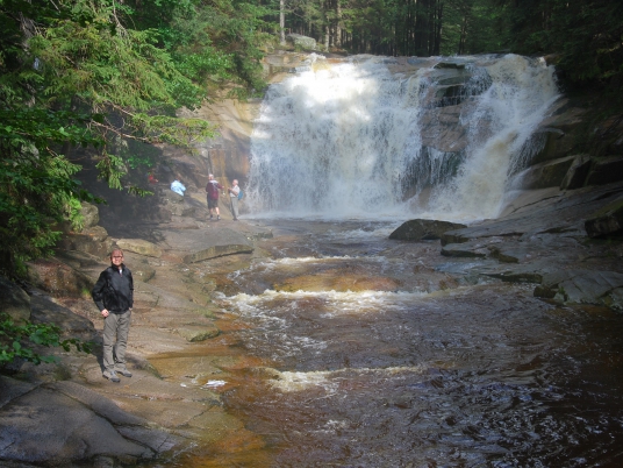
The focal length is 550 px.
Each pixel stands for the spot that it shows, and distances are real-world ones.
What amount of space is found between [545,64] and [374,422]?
2291 cm

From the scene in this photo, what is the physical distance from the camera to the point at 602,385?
7.55 m

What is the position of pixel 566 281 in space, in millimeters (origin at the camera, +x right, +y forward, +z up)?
(5538, 12020, -1022)

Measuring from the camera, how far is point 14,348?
11.3 feet

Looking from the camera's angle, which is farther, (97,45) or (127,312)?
(97,45)

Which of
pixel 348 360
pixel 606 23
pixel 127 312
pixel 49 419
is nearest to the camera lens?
pixel 49 419

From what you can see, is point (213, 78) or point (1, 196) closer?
point (1, 196)

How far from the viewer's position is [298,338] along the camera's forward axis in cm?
1025

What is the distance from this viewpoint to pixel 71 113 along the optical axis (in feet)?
13.5

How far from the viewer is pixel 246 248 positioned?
1718 cm

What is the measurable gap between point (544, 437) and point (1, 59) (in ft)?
32.5

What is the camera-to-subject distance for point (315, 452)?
19.8 feet

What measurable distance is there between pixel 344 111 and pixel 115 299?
22.5m

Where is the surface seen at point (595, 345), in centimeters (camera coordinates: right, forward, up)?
(467, 910, -182)

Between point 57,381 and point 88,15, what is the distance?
4.18 m

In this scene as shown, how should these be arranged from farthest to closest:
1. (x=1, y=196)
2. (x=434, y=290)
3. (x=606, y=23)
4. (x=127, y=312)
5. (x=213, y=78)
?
(x=213, y=78) > (x=606, y=23) > (x=434, y=290) > (x=127, y=312) > (x=1, y=196)

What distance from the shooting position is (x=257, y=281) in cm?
1436

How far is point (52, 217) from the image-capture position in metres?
9.56

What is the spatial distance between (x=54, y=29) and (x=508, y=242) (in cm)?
1215

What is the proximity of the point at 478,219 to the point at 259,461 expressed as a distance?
17.5 m

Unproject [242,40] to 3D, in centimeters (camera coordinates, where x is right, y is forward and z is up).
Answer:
(-279, 2221, 781)

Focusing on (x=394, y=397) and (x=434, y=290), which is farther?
(x=434, y=290)

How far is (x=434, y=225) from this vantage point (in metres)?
18.7
